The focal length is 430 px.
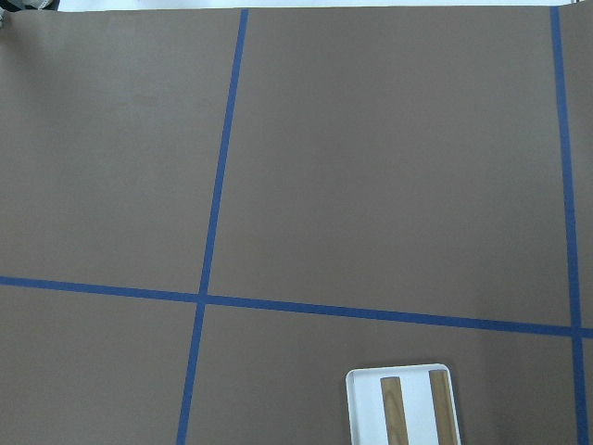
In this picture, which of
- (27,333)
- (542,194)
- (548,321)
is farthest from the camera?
(27,333)

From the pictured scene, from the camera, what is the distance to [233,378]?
1.536 ft

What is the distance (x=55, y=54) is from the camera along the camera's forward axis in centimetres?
61.3

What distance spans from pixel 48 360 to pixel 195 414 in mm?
188

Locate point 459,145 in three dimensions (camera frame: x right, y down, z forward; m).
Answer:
(0.189, -0.093, 0.504)

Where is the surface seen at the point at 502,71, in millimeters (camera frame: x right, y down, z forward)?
(248, -185, 520)

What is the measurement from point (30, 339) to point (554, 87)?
687 mm

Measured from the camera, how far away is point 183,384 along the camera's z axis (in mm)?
473

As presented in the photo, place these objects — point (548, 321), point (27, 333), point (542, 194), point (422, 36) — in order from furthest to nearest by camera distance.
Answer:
point (422, 36), point (27, 333), point (542, 194), point (548, 321)

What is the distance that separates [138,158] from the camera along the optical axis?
552 millimetres

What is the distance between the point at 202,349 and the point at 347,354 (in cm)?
16.1

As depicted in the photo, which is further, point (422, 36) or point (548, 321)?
point (422, 36)

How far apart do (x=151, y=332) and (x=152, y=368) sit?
40 millimetres

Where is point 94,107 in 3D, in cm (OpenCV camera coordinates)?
(-27.3, -15.9, 58.1)

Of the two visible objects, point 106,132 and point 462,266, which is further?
point 106,132

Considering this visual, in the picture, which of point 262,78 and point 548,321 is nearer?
point 548,321

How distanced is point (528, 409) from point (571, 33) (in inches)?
17.29

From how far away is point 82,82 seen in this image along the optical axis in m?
0.59

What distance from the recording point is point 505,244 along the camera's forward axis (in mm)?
468

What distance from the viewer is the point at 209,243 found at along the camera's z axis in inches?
20.11

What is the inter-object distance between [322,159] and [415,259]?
159 mm

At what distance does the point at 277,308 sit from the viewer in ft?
1.58

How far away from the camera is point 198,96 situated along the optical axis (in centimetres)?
56.5
